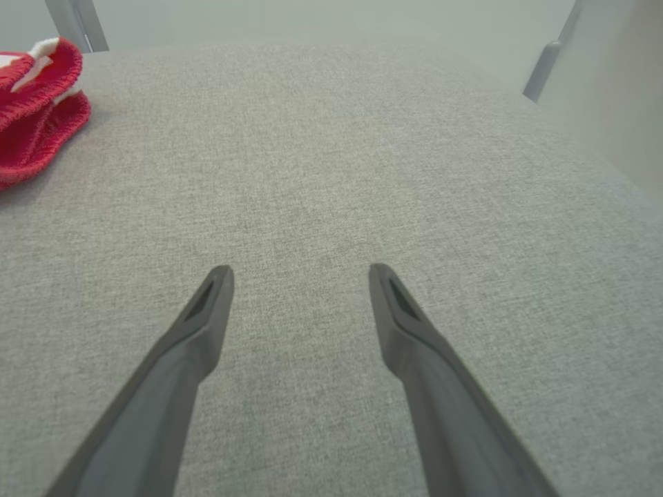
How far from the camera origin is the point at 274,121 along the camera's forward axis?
0.769 feet

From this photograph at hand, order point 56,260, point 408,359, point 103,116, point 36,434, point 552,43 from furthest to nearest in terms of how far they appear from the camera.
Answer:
point 552,43 > point 103,116 > point 56,260 > point 36,434 > point 408,359

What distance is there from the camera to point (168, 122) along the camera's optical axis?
8.62 inches

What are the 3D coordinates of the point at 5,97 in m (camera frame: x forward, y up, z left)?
(0.156, 0.082, 0.175)

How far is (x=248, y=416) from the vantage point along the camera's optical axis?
12.4cm

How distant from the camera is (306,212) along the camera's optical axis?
0.605 ft

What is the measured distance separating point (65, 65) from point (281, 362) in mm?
217

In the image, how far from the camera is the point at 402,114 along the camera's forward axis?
26.3 cm

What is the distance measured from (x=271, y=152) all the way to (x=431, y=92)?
6.41 inches

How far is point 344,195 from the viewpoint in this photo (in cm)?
19.6

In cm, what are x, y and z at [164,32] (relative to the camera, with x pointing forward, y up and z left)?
(55.0, 37.9, 28.9)

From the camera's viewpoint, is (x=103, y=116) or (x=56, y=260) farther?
(x=103, y=116)

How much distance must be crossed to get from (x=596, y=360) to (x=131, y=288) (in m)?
0.21

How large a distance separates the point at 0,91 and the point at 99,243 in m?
0.10

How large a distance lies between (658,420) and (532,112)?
235 mm

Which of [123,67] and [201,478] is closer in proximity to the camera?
[201,478]

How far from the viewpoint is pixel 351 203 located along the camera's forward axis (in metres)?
0.19

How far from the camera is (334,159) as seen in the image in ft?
0.71

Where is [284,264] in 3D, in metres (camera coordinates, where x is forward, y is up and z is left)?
(0.163, -0.008, 0.023)

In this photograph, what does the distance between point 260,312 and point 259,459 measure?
2.18 inches

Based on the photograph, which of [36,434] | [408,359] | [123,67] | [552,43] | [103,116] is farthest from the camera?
[552,43]

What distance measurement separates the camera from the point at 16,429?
0.350 feet
